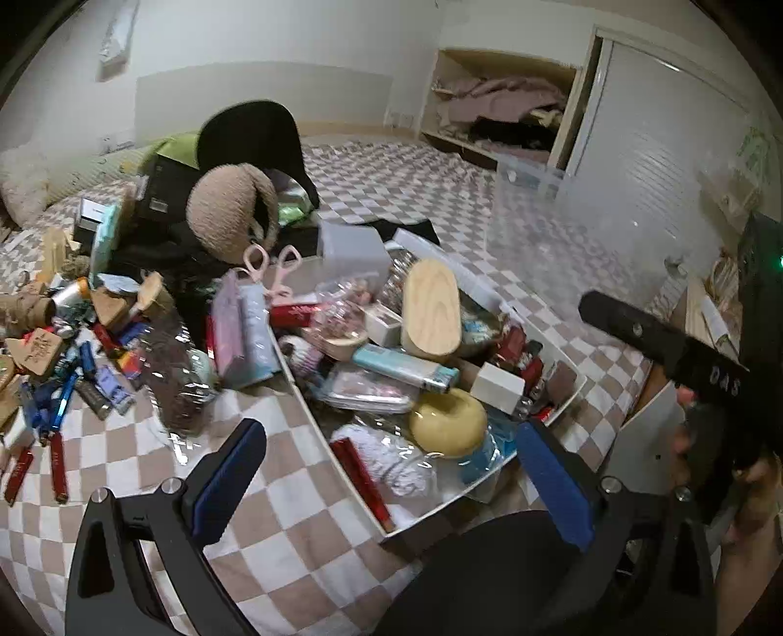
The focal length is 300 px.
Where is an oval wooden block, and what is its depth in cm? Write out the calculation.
Location: (430, 294)
Edges: (402, 309), (460, 311)
Size in the image = sqrt((460 - 402)^2 + (311 - 309)^2) = 58 px
Real size ≈ 4.6 cm
Distance from the camera = focal length * real size / size in the image = 300 * 4.6 / 58 = 23.8 cm
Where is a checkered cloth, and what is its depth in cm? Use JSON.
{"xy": [297, 557], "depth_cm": 16.5}
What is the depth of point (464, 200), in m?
0.784
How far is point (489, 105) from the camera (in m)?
0.953
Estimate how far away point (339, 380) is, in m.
0.230
